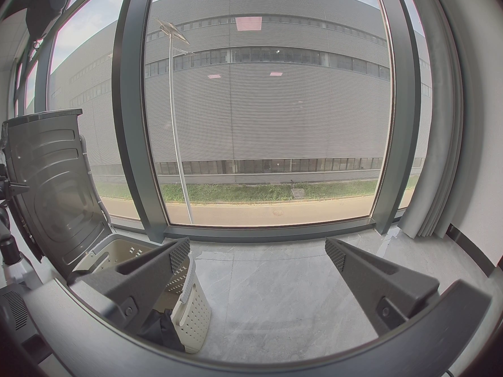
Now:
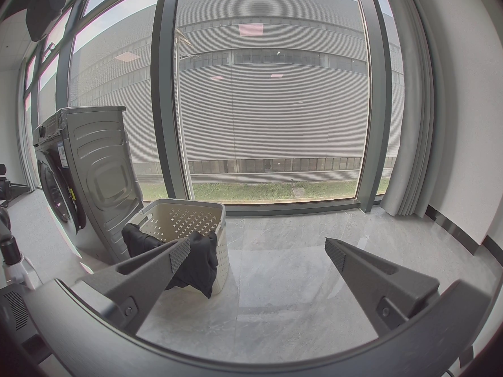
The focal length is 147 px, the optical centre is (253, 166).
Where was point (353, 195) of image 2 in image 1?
[367, 212]
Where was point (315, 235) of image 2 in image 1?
[324, 270]
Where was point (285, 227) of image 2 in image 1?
[286, 258]
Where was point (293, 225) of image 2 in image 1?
[296, 255]
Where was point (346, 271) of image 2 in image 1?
on the gripper
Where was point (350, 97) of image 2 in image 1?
[371, 92]
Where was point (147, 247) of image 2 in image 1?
hidden
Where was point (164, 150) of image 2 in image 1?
[131, 161]
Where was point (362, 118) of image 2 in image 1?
[384, 119]
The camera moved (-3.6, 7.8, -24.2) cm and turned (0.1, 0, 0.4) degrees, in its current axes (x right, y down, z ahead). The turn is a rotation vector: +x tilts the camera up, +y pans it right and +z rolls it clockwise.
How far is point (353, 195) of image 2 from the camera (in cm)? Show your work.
In image 1: (367, 212)
Lens distortion: too large to triangulate
Estimated depth ≈ 111.9 cm
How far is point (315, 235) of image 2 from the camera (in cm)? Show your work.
In image 1: (324, 270)
Lens distortion: too large to triangulate
Estimated depth ≈ 83.4 cm
